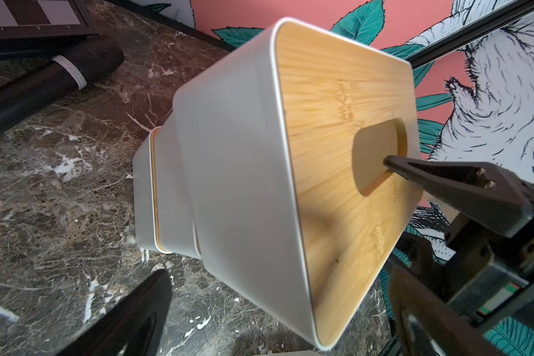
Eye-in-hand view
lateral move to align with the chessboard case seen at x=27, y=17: Left 27.3 cm.
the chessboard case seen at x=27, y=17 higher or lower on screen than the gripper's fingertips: Higher.
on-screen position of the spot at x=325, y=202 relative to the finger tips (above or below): Above.
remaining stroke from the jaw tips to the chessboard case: 21.8 cm.
